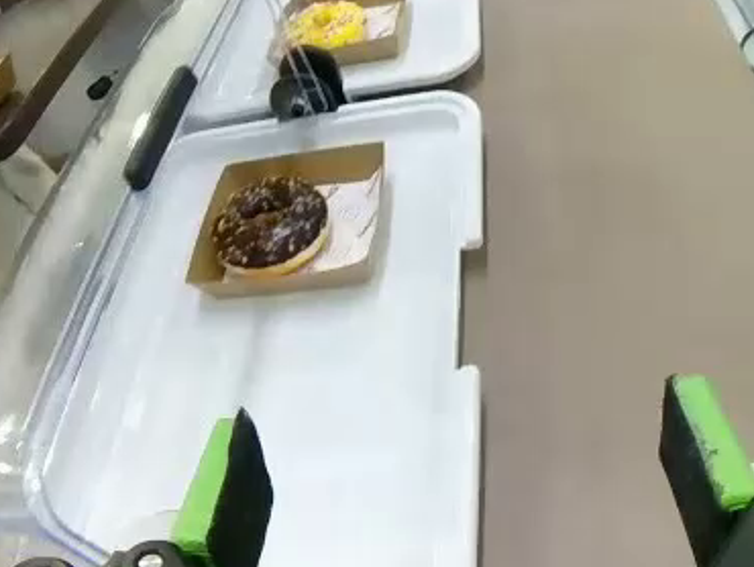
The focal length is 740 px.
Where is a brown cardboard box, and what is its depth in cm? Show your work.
Location: (357, 164)
Edges: (200, 230), (382, 212)
Apparent size = sqrt((382 - 200)^2 + (230 - 212)^2) = 183 px
Actual size: about 14.4 cm
Depth = focal length * actual size / apparent size = 740 * 14.4 / 183 = 58.2 cm
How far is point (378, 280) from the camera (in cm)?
51.5
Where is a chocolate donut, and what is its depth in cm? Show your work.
Location: (270, 227)
Edges: (214, 225), (327, 225)
Apparent size = 327 - 214 = 113 px
Actual size: about 8.8 cm
Depth = focal length * actual size / apparent size = 740 * 8.8 / 113 = 57.6 cm
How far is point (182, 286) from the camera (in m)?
0.560
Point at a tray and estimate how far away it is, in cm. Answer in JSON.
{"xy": [351, 384], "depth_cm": 45.8}
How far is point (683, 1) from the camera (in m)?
0.686
